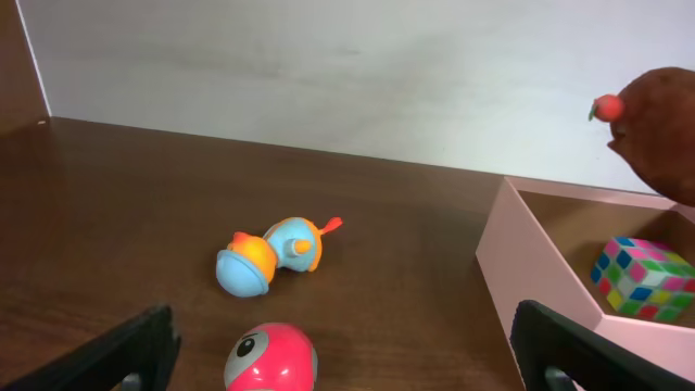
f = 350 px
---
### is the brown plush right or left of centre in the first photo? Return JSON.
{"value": "right"}

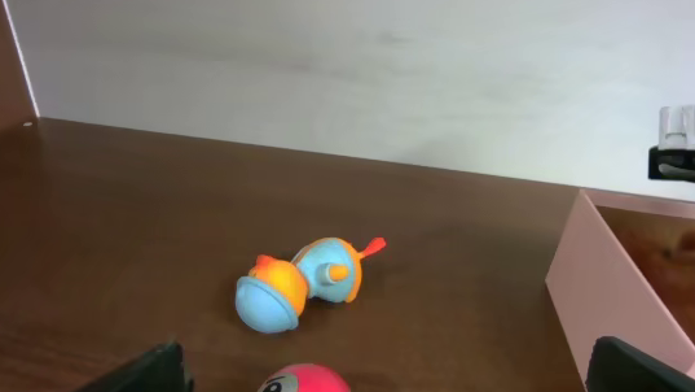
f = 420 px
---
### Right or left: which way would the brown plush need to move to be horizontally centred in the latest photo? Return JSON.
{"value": "left"}

